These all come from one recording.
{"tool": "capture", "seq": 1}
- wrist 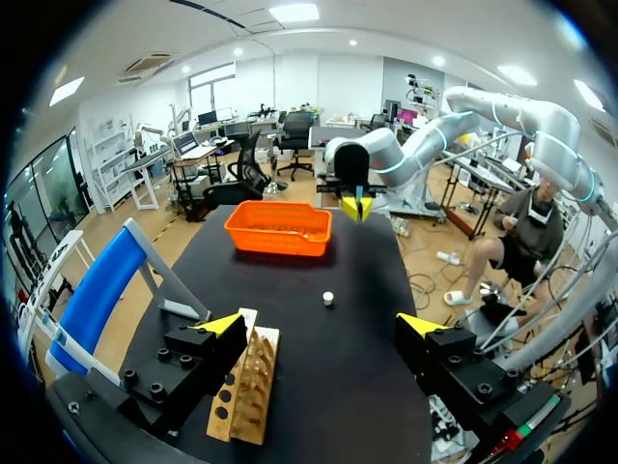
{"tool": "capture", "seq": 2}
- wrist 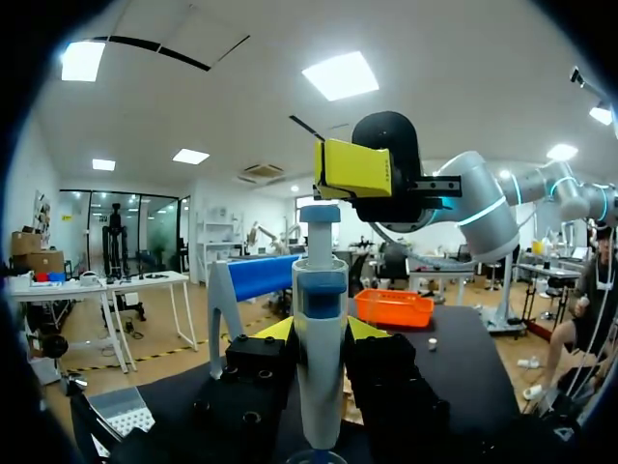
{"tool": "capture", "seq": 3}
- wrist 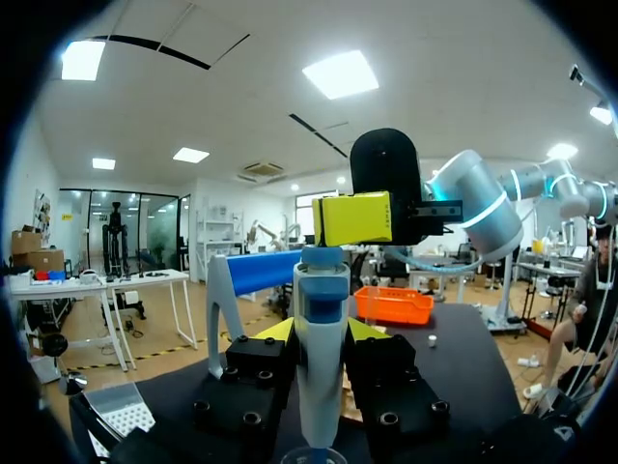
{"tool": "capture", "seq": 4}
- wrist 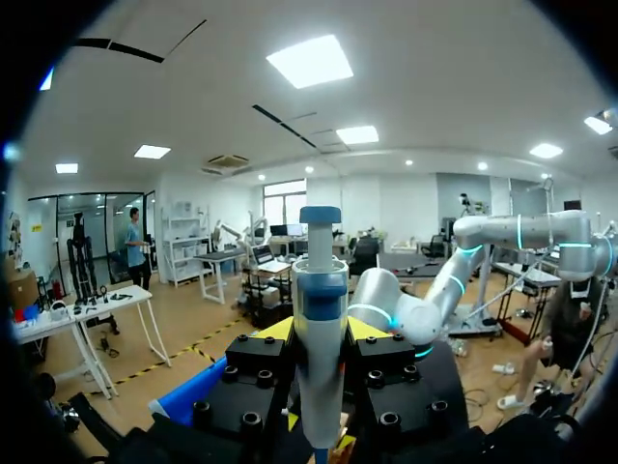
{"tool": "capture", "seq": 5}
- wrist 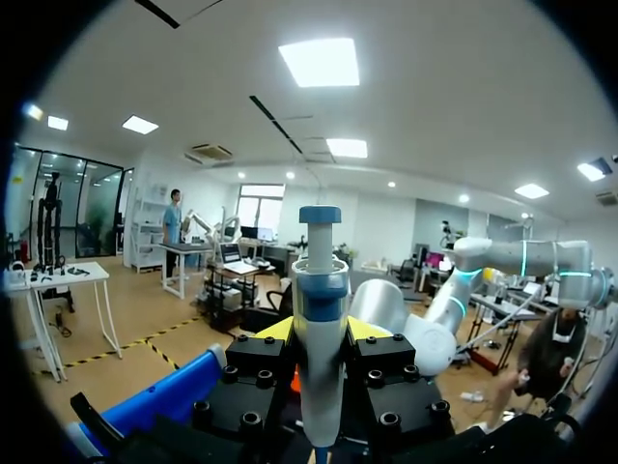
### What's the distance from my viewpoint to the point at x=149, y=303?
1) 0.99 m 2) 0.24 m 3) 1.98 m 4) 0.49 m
3

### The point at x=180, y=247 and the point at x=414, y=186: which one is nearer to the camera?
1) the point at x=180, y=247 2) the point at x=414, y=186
1

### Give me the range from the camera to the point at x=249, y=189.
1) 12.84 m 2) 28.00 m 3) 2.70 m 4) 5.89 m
4

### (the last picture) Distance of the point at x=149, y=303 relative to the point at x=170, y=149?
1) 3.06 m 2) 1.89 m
1

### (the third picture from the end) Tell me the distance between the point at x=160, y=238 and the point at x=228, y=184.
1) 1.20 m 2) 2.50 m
2

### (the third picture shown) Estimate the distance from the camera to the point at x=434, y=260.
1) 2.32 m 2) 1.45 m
1

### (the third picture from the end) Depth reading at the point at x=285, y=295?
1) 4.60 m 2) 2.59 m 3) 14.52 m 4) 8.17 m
2

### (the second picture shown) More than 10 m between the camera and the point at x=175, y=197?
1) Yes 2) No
2

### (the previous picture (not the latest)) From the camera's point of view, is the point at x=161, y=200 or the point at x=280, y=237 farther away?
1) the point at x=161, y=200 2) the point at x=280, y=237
2

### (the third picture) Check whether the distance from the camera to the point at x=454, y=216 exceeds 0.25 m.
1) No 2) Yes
1

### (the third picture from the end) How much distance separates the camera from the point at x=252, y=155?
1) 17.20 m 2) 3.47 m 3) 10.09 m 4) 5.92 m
2

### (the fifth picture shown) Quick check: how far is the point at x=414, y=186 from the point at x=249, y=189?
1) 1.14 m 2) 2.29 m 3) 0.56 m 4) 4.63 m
4

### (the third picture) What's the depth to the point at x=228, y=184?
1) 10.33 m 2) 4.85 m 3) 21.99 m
2

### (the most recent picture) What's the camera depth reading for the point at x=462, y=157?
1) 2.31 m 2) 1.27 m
1

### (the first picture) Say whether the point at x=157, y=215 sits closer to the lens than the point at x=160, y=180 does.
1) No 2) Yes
2

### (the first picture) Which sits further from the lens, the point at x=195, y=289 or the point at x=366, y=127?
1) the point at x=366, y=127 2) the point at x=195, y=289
1

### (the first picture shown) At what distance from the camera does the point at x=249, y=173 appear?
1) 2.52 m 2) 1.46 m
2

